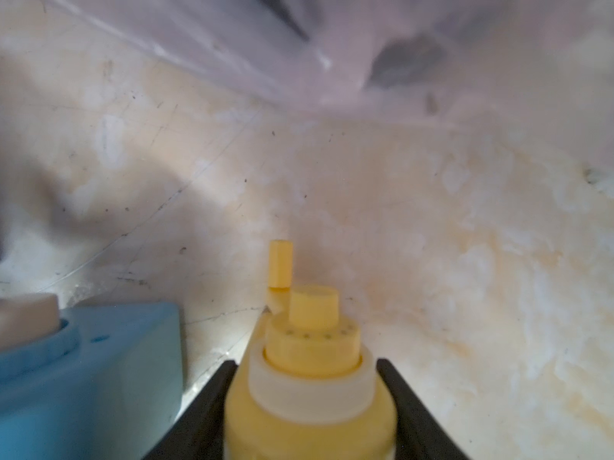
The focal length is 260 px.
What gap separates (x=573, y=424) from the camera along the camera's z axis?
159mm

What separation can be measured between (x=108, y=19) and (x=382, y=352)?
214mm

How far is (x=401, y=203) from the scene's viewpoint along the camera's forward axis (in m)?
0.145

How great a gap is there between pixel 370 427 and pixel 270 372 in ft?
0.092

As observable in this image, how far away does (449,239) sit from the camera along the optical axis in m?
0.148

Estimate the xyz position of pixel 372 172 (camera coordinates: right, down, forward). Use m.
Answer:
(0.036, -0.030, 0.142)

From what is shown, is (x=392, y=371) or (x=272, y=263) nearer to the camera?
(x=392, y=371)

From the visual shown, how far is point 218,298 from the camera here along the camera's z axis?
0.135m

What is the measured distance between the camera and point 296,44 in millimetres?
135

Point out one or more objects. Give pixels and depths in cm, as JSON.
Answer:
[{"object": "yellow sharpener", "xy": [309, 397], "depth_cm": 6.5}, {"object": "blue sharpener", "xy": [50, 378], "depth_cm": 6.3}]

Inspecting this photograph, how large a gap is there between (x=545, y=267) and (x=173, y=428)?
0.198 m

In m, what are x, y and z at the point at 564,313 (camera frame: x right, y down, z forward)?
(0.153, 0.047, 0.157)

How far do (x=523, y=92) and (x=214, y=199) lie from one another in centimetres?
18.4

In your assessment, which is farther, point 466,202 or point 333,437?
point 466,202

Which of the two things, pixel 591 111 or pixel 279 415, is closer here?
pixel 279 415

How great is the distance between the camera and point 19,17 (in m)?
0.121

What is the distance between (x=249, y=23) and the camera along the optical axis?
0.132 meters

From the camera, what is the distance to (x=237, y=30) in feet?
0.432
